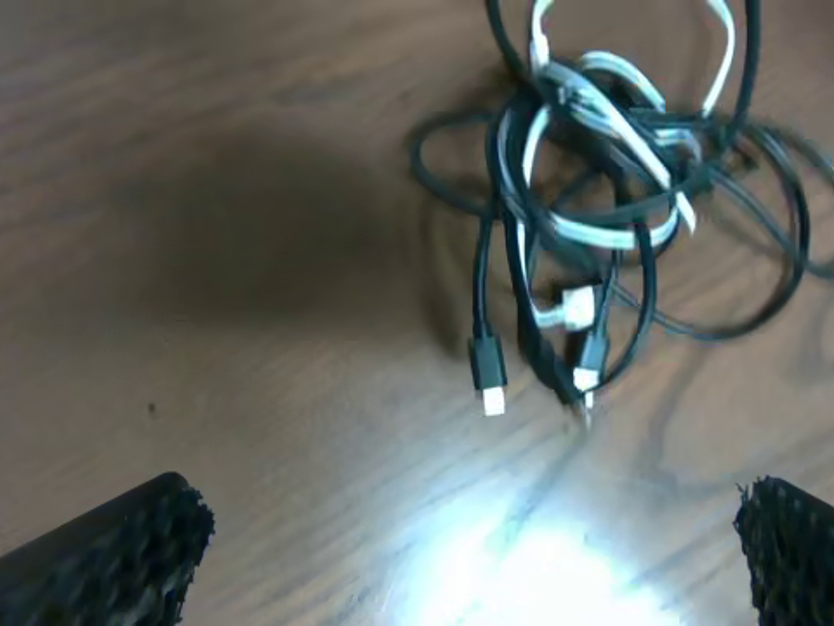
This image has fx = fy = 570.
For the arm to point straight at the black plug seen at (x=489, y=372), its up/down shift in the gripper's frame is 1.4 inches down.
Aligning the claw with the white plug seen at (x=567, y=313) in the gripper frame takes 1.5 inches to the right and 1.3 inches down.
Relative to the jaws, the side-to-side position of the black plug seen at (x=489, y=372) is 0.2 inches to the right.
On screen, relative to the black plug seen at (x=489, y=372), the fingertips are lower.
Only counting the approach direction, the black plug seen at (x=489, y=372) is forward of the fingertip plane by 4.0 inches.
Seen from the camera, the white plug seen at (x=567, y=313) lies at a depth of 9.3 inches.
